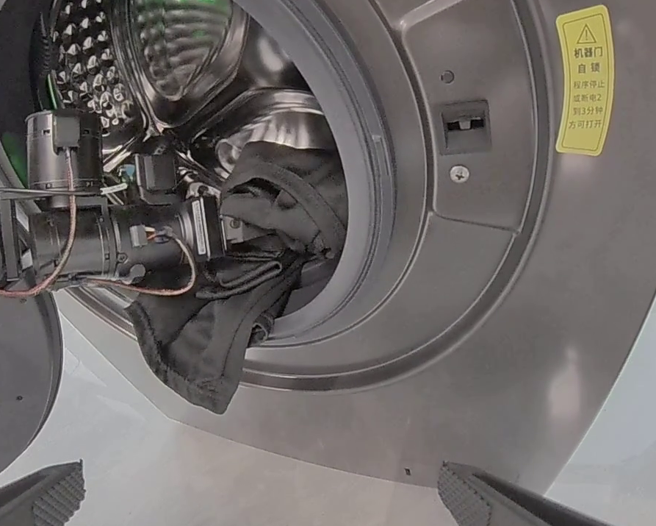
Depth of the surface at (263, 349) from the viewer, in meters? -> approx. 0.325 m
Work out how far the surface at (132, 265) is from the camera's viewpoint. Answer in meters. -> approx. 0.218 m
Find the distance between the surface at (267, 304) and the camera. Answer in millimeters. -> approx. 271 mm
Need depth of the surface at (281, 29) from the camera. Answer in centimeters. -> approx. 13.7 cm
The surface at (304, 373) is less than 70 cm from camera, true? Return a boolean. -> true
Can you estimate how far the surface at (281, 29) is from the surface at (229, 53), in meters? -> approx. 0.349 m
